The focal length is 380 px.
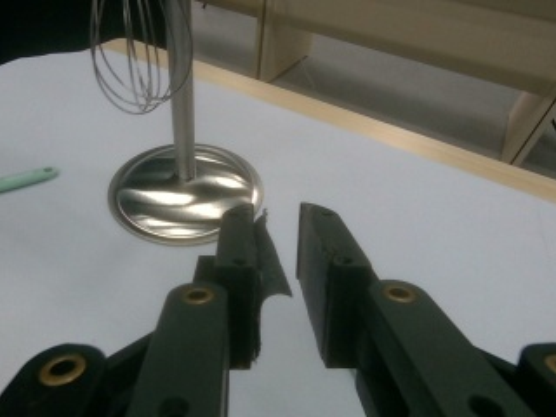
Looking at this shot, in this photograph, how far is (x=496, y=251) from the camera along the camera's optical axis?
0.36 metres

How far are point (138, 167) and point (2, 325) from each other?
183mm

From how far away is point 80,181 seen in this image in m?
0.35

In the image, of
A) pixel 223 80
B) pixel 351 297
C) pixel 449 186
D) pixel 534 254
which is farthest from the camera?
pixel 223 80

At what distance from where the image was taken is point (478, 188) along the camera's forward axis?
0.43 m

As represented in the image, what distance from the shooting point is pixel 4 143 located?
1.244 feet

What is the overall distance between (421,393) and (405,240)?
316mm

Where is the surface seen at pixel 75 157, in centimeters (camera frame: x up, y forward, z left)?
(5.4, 37.9, 21.3)

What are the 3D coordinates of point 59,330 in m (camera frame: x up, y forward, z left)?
(-0.084, 0.246, 0.150)

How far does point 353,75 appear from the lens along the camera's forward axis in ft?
7.39

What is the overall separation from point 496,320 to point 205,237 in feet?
0.77

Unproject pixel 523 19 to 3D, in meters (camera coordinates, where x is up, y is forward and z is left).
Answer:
(0.655, 1.387, -0.847)

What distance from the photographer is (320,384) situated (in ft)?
0.81

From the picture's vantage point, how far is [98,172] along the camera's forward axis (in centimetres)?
36.6

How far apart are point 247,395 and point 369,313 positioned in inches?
7.60

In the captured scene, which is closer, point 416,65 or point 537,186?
point 537,186

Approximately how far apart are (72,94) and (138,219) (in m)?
0.26

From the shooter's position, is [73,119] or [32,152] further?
[73,119]

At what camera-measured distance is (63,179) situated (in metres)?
0.35

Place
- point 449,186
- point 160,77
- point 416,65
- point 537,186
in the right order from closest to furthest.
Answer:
point 449,186 → point 537,186 → point 160,77 → point 416,65

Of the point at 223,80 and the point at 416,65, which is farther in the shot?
the point at 416,65

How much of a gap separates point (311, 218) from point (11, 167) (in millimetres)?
380

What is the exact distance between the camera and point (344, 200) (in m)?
0.38
